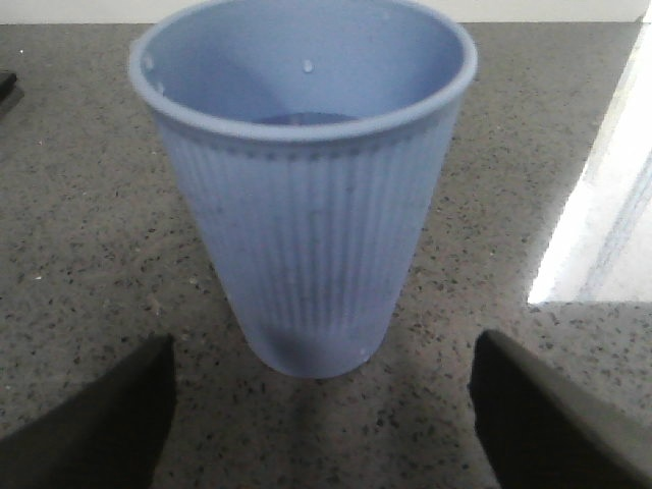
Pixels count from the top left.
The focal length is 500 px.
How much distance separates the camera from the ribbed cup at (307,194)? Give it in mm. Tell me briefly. The estimated depth of the ribbed cup at (307,194) from the camera is 102 mm.
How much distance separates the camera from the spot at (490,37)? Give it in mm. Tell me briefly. The estimated depth of the spot at (490,37) from the camera is 401 mm.
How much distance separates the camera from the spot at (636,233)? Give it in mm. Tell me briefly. The estimated depth of the spot at (636,233) from the camera is 233 mm.
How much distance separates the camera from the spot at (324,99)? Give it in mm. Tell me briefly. The estimated depth of the spot at (324,99) from the camera is 169 mm.
